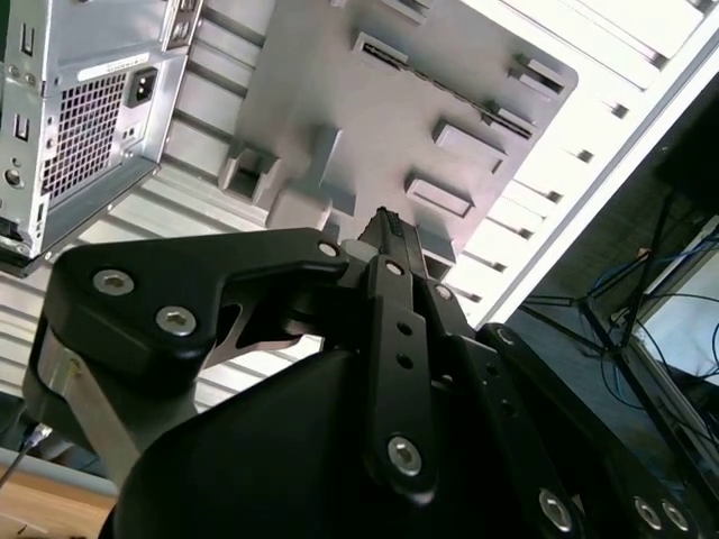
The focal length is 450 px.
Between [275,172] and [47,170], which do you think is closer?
[47,170]

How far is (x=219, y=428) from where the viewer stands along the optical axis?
0.064m

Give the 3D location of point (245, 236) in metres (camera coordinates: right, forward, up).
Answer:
(-0.027, 0.108, 0.007)

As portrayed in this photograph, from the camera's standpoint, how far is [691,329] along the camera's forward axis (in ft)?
4.238

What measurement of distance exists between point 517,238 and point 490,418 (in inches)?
13.53

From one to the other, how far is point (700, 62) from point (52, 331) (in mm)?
420

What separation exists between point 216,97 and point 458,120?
189 mm

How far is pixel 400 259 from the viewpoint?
0.140 m

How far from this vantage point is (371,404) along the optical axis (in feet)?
0.240

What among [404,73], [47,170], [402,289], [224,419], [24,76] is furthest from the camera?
[404,73]

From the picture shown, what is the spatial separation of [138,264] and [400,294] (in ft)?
0.199

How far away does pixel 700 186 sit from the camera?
3.623 ft

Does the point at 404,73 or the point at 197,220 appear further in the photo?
the point at 197,220

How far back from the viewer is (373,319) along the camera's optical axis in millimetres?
97

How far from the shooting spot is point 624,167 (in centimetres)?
36.2

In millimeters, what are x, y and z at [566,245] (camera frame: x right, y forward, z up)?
(189, 401, 19)

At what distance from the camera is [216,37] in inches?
12.72

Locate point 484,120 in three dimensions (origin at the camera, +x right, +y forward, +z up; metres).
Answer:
(0.095, 0.332, 0.109)

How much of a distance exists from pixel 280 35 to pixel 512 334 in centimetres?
28.4

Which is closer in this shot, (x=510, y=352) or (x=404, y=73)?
(x=510, y=352)

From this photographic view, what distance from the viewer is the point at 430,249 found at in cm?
36.1

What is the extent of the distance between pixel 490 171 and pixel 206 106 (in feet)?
0.759

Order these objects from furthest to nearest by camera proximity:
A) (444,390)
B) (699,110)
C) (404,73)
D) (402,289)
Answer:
1. (699,110)
2. (404,73)
3. (402,289)
4. (444,390)
